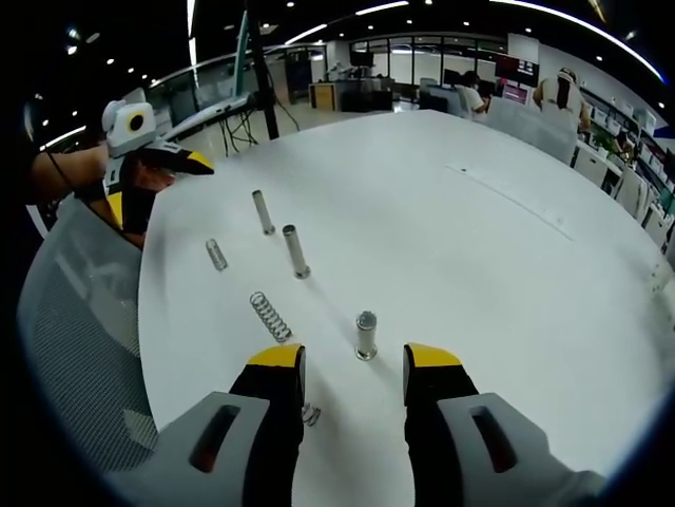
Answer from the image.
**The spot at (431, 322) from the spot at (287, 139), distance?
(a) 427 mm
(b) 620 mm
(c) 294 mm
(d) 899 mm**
b

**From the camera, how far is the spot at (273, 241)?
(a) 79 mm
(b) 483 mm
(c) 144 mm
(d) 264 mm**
d

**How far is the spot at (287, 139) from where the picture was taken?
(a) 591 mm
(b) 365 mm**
a

